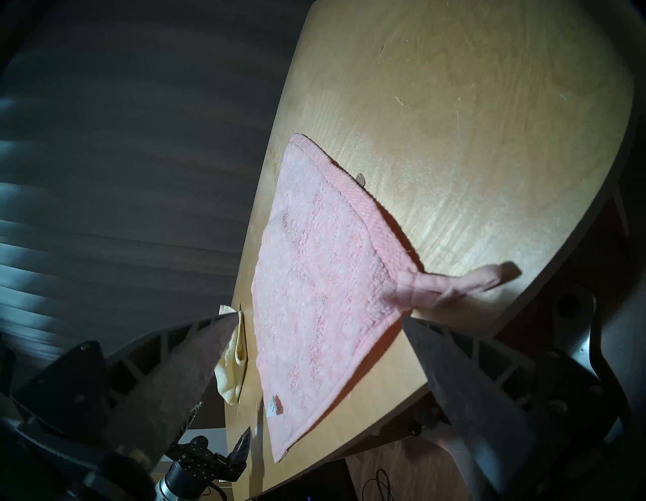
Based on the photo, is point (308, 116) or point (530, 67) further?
point (308, 116)

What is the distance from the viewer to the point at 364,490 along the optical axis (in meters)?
1.112

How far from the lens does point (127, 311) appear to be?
1.448 metres

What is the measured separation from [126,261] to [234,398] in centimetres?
112.7

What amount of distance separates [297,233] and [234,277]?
1.332m

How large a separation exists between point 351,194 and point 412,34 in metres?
0.129

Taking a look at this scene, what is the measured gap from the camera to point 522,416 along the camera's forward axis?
1.74 inches

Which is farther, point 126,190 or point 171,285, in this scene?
point 171,285

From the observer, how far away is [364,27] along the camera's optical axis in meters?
0.219

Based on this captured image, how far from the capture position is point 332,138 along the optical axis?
0.257 m

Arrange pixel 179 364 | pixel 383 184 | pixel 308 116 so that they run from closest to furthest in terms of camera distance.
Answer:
pixel 179 364, pixel 383 184, pixel 308 116

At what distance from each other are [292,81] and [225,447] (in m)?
1.940

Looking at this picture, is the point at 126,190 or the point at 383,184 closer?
the point at 383,184

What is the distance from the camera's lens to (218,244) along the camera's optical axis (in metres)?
1.343

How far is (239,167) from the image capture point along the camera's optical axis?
1.116 m

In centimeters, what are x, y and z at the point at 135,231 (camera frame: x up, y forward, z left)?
(8.9, 116.5, 94.5)

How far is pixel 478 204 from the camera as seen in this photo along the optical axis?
0.347ft

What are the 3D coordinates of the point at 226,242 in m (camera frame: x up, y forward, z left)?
(0.033, 1.350, 0.517)

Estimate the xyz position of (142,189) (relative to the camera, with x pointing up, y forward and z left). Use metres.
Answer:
(0.275, 1.051, 0.821)

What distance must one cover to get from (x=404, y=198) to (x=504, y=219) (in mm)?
65

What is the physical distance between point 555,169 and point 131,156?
1309mm

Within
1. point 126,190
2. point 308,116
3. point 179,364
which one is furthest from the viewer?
point 126,190

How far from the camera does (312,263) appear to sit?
0.829 feet
